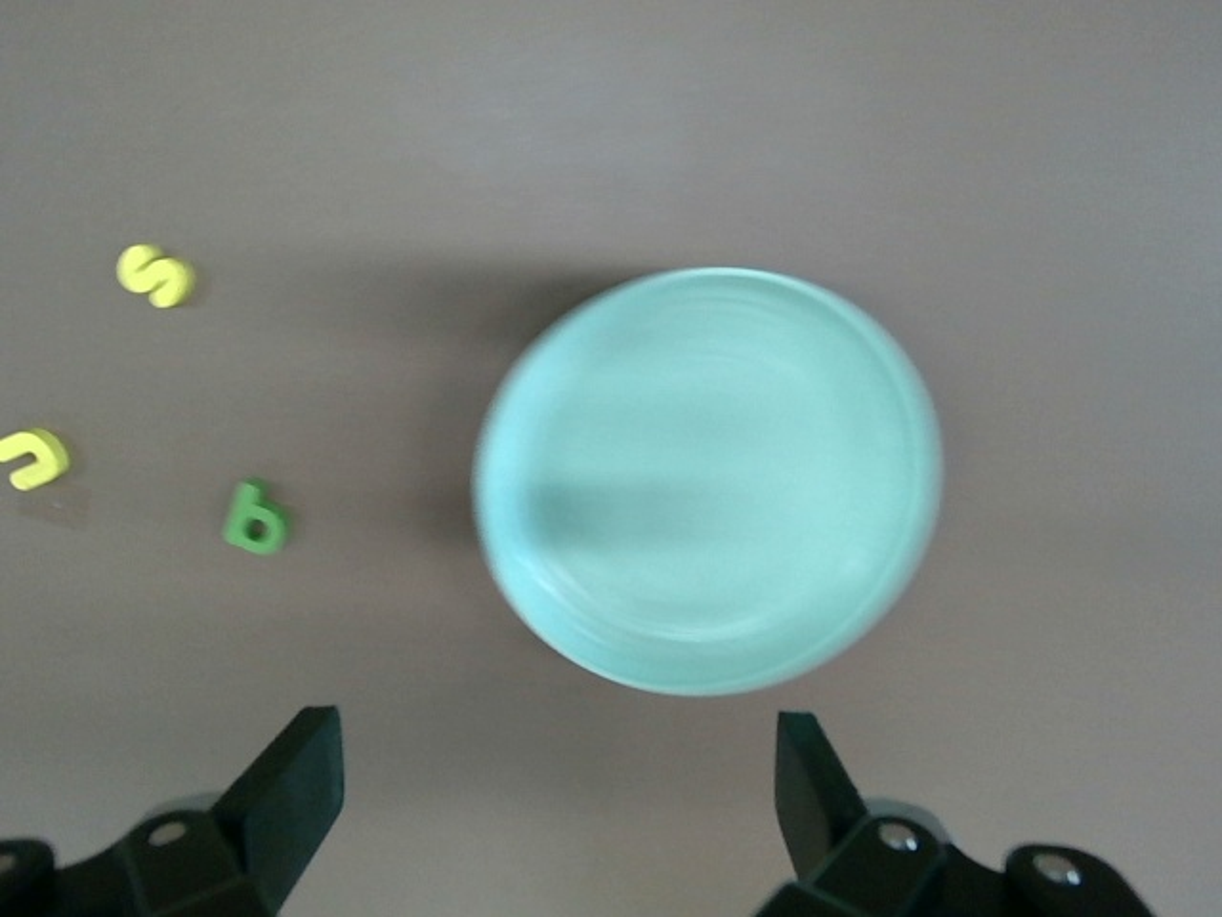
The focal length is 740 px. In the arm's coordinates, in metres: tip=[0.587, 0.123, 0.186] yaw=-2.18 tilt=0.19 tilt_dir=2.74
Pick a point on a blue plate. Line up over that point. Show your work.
Blue plate: at (711, 457)
Spot straight below the gripper: (572, 477)
Gap right in the image ≈ 0.063 m
Gap up in the image ≈ 0.008 m
Image right, in the arm's axes = (cos(yaw), sin(yaw)) = (cos(-2.18), sin(-2.18)) = (-0.572, -0.820)
Image up, in the arm's axes = (-sin(yaw), cos(yaw)) = (0.820, -0.572)
Move = gap right × image right + gap up × image up = 0.063 × (-0.572, -0.820) + 0.008 × (0.820, -0.572) = (-0.029, -0.056) m
Target = tip + move = (0.587, 0.123) + (-0.029, -0.056) = (0.558, 0.067) m
Length of the move = √((-0.029)² + (-0.056)²) = 0.063 m
Lined up before the move (within 0.02 m)? 0.063 ≥ 0.02, so no
